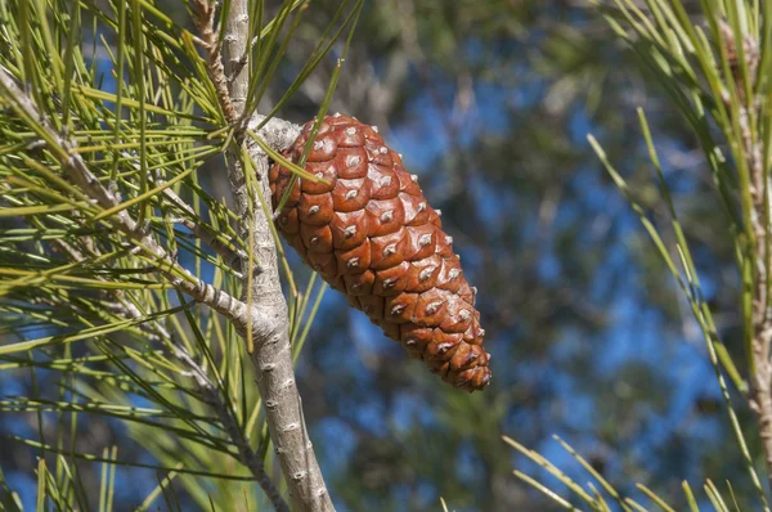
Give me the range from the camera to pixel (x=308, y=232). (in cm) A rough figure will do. 34
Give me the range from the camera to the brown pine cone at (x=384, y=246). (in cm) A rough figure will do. 35
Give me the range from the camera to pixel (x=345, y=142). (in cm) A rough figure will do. 35
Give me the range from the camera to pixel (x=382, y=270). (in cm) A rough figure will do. 35
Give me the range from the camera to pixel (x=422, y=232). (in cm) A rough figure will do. 35
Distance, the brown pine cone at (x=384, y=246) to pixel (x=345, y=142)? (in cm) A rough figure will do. 3
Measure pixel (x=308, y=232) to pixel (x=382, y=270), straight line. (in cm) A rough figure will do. 2
